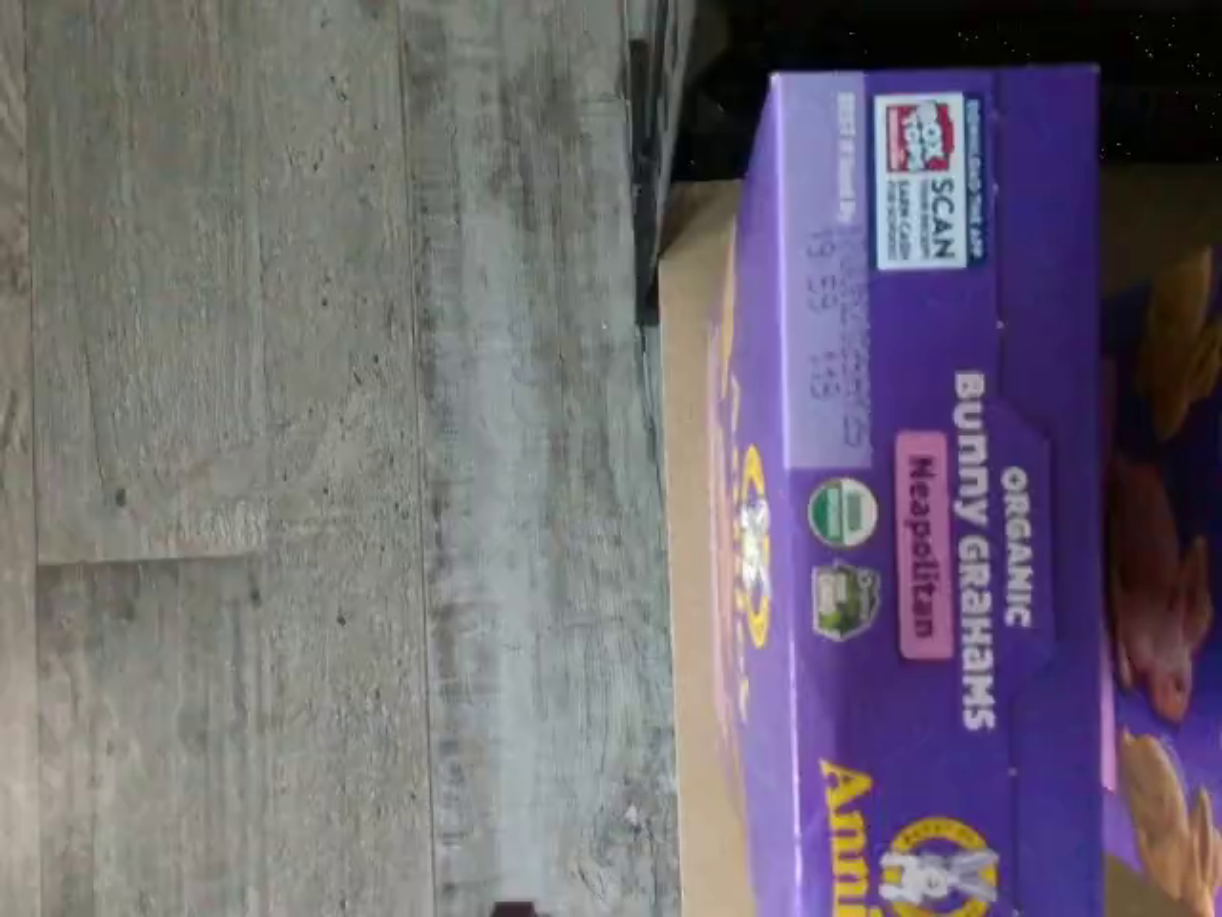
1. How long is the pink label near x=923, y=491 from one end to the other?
32 millimeters or so.
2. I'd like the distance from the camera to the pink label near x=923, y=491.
The depth is 161 millimeters.
